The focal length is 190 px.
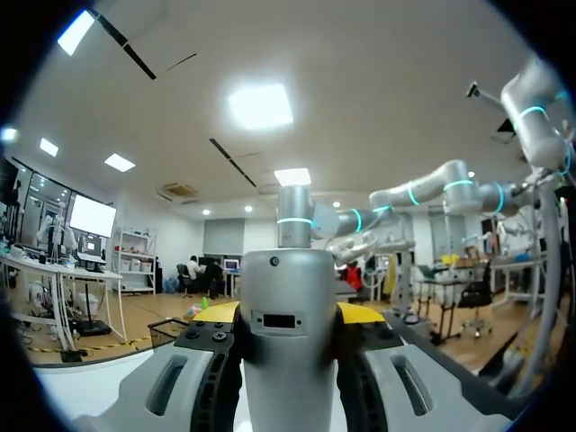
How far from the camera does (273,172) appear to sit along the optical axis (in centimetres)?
339.4

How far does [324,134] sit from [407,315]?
8.289ft

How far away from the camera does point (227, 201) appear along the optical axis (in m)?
4.600

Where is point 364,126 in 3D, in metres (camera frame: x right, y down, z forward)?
(0.937, -1.247, 2.119)

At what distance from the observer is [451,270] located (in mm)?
3077

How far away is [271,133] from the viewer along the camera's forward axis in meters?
2.342

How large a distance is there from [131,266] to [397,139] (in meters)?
5.790

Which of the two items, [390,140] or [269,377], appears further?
[390,140]

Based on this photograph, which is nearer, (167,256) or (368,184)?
(368,184)

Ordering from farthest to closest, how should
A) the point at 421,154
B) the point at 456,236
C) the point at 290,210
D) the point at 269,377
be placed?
the point at 456,236
the point at 421,154
the point at 290,210
the point at 269,377

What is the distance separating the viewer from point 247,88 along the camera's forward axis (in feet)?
5.184

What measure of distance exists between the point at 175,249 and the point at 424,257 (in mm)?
6961

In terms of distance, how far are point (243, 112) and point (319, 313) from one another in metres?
2.197

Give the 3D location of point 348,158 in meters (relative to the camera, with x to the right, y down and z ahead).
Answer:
(0.918, -1.044, 2.903)

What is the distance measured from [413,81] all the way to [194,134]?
2.775 metres

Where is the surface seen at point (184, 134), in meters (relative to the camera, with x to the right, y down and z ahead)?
(-1.500, -1.231, 2.148)

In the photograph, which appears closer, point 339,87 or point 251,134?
point 339,87

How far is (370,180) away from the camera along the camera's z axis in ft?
11.692

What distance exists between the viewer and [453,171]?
454 millimetres

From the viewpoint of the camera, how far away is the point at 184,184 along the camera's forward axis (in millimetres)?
3650

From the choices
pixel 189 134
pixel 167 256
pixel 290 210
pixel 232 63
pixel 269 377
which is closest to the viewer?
pixel 269 377

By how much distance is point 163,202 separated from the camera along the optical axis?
4.518 metres

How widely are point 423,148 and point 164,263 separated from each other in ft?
20.962
